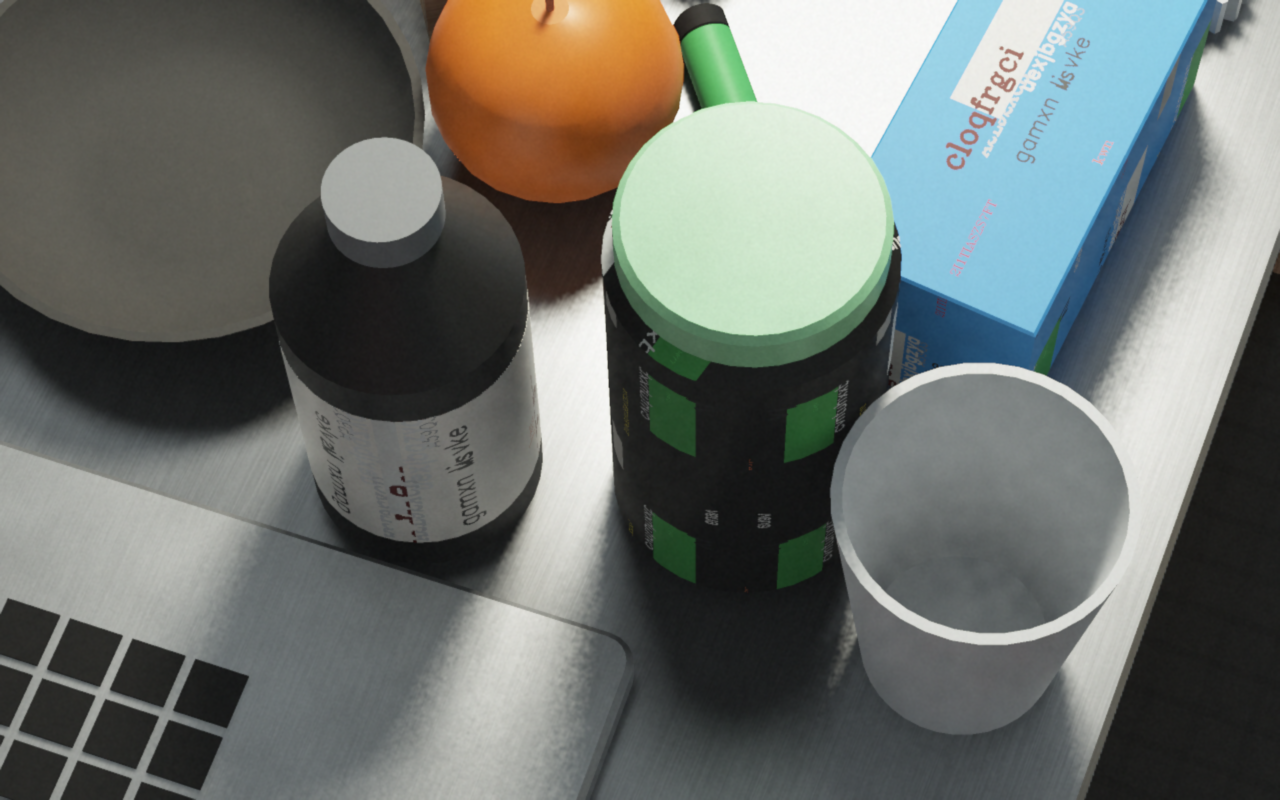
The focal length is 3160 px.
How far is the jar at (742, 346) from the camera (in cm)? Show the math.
Real size ~ 7.4 cm
Endpoints: (605, 332), (890, 361)
Size in the image = sqrt((890 - 605)**2 + (361 - 332)**2) = 286 px
Distance = focal length * real size / size in the image = 3160 * 7.4 / 286 = 81.8 cm
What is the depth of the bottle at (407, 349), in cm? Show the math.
Real size ~ 6.5 cm
Endpoints: (288, 378), (530, 321)
Size in the image = sqrt((530 - 288)**2 + (378 - 321)**2) = 249 px
Distance = focal length * real size / size in the image = 3160 * 6.5 / 249 = 82.5 cm
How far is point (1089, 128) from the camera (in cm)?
89.0
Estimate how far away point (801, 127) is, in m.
0.791
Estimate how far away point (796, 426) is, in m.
0.802
